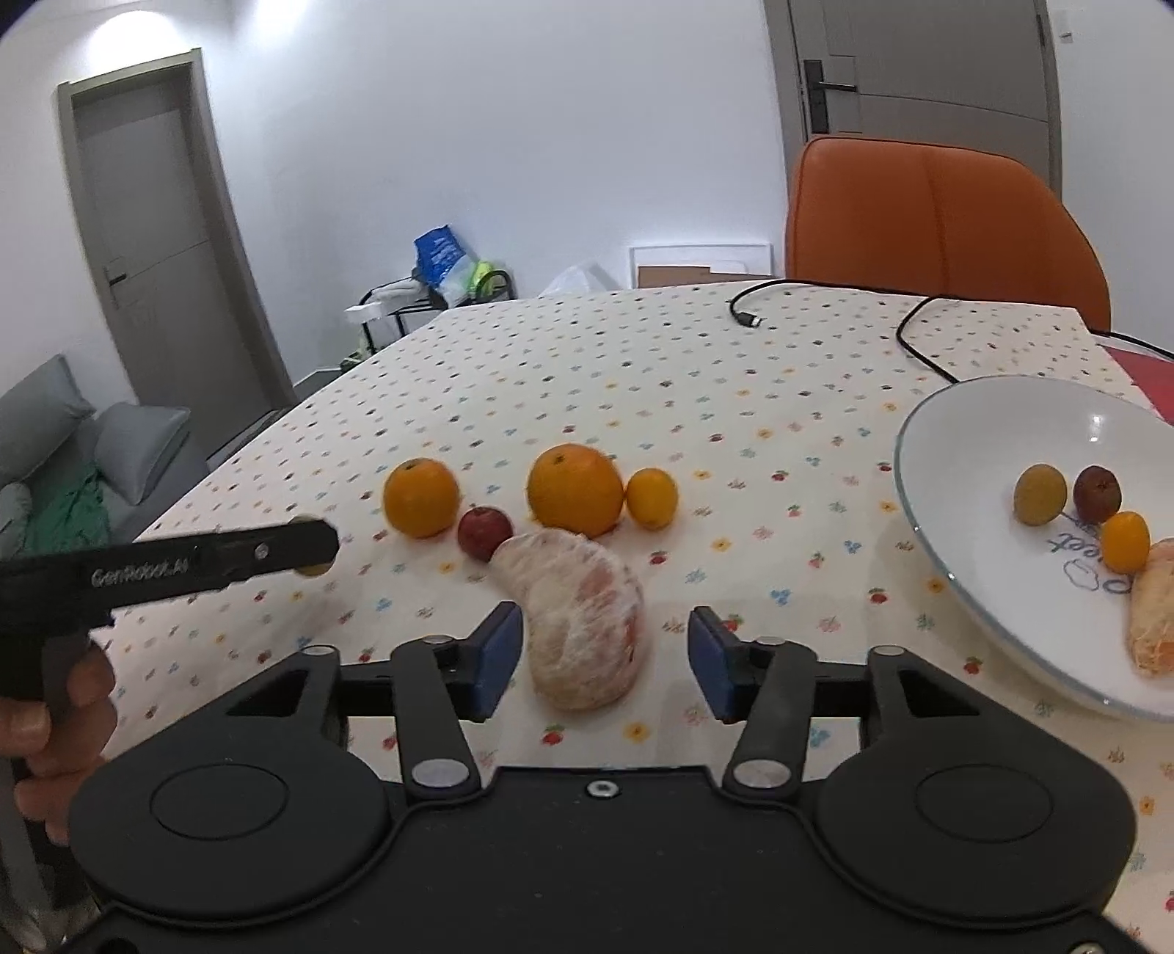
**Question:** Pushing it toward the image centre, which direction does the plate at (947,470) go: right or left?
**Answer:** Left.

**Question:** To slip past the plate at (947,470) without contact, should the gripper travel along the right or left part of the frame?
**Answer:** Left.

